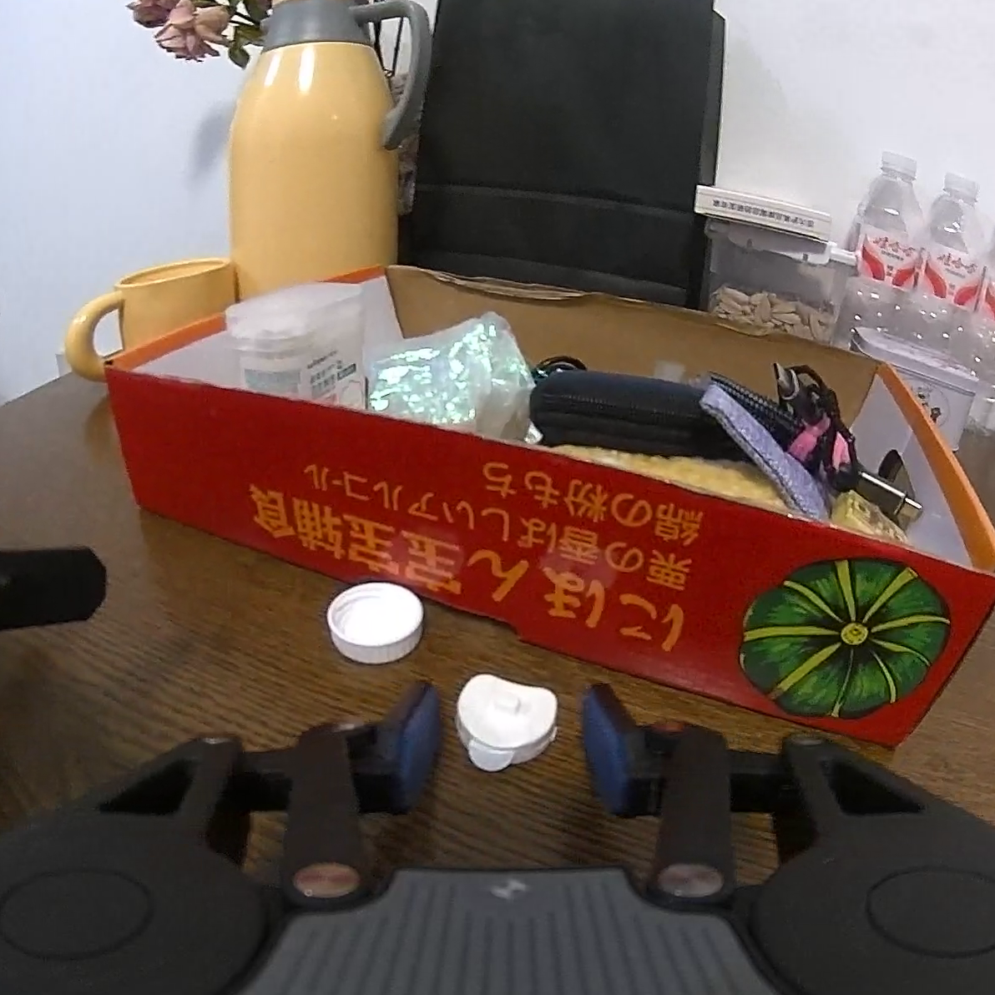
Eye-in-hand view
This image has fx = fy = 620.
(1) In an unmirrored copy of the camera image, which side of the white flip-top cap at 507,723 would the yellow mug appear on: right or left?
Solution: Left
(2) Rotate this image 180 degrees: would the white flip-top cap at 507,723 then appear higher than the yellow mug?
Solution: Yes
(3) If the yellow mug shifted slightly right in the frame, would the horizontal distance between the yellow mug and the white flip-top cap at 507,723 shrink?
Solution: Yes
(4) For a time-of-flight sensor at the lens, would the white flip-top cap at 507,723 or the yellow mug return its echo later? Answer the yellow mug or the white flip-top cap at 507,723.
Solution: The yellow mug
